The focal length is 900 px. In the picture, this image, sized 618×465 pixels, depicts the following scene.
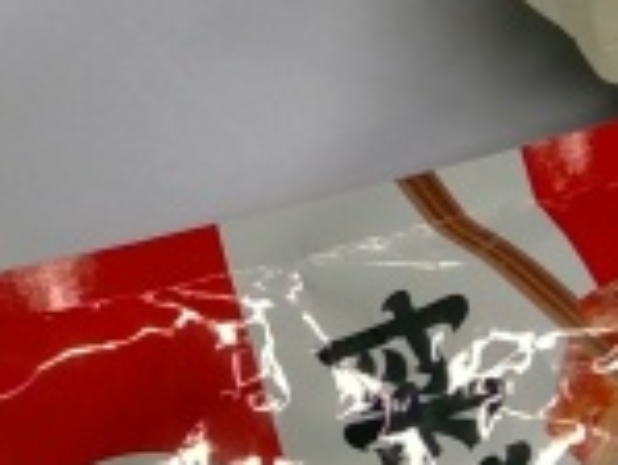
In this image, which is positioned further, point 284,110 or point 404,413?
point 284,110

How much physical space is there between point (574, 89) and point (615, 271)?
5.4 cm

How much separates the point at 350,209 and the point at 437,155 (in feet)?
0.094

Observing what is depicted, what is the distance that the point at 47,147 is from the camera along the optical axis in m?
0.185

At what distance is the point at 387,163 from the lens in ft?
0.614

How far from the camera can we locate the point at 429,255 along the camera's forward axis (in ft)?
0.544

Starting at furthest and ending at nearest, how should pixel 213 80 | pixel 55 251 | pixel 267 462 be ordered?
pixel 213 80 > pixel 55 251 > pixel 267 462

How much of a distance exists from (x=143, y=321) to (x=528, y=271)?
0.067 m

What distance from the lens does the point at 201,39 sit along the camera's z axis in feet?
0.655

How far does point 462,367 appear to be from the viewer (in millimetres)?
157

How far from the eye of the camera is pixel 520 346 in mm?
156

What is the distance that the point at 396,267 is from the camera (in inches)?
6.51

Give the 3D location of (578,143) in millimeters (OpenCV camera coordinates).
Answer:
(49, -17, 174)

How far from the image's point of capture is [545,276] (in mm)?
161

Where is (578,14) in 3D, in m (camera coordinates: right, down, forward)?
(0.051, -0.042, 0.178)

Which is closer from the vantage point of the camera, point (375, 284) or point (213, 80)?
point (375, 284)

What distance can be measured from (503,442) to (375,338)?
0.084ft

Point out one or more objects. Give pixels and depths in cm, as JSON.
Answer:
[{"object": "pouch", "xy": [387, 425], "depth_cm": 15.4}]
